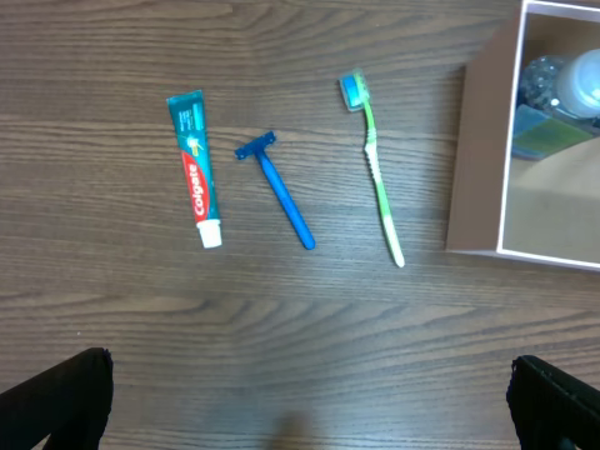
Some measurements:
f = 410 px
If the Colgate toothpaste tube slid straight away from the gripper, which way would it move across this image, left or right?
left
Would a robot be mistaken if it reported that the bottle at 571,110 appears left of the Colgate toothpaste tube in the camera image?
yes
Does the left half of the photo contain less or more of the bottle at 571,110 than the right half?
less
